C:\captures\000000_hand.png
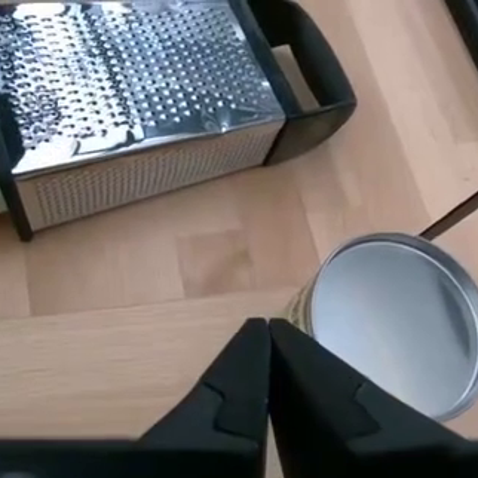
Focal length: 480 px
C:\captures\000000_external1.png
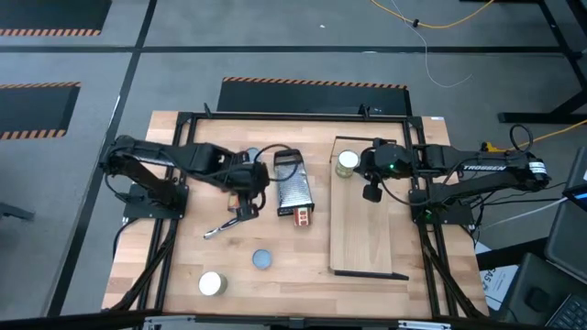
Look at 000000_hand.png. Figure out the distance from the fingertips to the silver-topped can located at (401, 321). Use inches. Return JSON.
{"answer_in": 3.0}
